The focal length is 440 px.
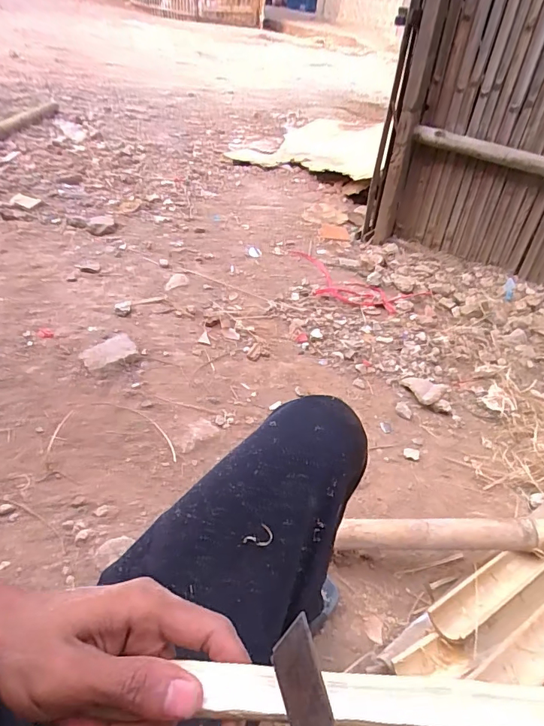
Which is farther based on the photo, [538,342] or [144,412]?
[538,342]

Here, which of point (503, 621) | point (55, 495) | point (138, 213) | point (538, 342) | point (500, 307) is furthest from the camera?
point (138, 213)

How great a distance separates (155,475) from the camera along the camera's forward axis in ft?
2.989

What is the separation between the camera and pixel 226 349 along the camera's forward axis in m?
1.245

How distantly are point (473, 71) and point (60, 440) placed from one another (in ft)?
5.977

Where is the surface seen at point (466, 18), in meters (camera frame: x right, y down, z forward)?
(0.703, -1.242, 1.587)

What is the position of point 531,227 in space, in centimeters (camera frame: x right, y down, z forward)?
(97.5, -51.0, 165.5)

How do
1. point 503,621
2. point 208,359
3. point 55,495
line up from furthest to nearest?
1. point 208,359
2. point 55,495
3. point 503,621

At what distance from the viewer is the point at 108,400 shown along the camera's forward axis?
104.3cm

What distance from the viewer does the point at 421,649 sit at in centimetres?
63.3

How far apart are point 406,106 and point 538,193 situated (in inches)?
23.11

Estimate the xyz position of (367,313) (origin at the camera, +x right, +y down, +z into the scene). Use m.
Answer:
(0.323, -0.169, 1.487)

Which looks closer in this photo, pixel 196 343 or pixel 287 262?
pixel 196 343

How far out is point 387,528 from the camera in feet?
2.507

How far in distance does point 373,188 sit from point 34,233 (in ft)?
4.588

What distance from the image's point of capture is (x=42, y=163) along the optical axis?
7.845 feet

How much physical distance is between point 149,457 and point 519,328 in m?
1.272

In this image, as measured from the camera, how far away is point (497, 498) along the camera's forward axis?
96.2cm

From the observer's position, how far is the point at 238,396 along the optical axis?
3.647 feet

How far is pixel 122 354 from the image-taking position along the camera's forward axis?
1148 mm

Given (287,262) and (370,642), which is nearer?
(370,642)

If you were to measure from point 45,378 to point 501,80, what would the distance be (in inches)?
70.18
